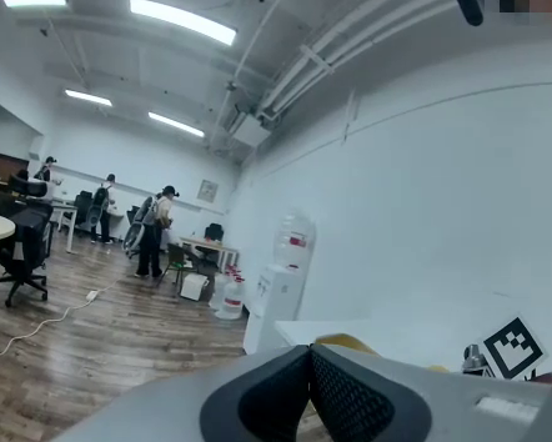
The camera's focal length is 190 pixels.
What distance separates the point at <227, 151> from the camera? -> Roughly 17.2 feet.
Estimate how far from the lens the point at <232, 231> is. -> Roughly 14.5 feet.
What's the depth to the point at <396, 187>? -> Roughly 3.3 feet.
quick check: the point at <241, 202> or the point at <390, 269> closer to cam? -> The point at <390, 269>.
